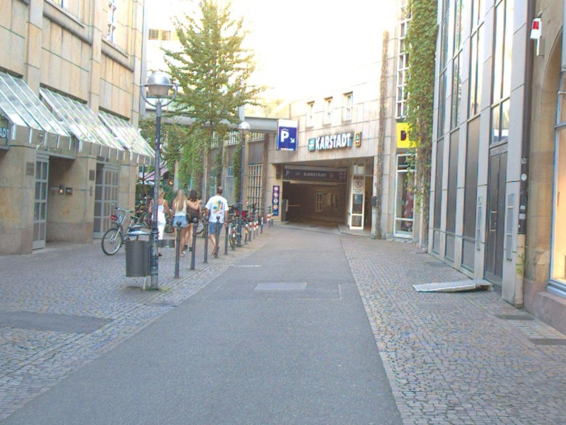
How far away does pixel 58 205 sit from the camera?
25.8 m

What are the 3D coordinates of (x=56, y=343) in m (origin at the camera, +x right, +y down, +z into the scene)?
(-2.33, 1.28, 9.35)

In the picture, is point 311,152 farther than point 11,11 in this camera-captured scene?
Yes

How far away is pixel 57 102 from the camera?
22.1 m

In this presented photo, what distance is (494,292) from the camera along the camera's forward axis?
14.7 m

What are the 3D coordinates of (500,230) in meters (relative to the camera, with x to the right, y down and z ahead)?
(3.68, 0.28, 14.97)

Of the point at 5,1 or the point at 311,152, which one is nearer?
the point at 5,1

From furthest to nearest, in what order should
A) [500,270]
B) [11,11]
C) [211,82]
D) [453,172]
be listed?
[211,82], [453,172], [11,11], [500,270]

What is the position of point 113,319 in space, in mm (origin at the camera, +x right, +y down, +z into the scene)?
(-2150, 1301, 11497)

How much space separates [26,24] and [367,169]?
79.4ft

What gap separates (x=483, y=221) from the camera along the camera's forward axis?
16.4 metres

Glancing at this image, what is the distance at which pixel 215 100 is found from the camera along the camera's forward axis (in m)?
33.8

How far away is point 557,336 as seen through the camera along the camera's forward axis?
1015 centimetres

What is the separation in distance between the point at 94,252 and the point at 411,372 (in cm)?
1614

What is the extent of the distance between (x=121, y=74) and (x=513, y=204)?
18.4 metres

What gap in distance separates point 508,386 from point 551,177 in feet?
18.7

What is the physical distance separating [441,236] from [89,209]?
10.1m

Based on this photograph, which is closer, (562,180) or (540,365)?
(540,365)

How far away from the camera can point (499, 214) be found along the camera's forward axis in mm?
14956

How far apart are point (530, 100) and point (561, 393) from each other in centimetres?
664

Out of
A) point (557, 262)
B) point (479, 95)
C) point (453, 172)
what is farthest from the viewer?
point (453, 172)

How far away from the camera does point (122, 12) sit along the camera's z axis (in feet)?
98.3

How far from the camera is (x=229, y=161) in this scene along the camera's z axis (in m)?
60.0
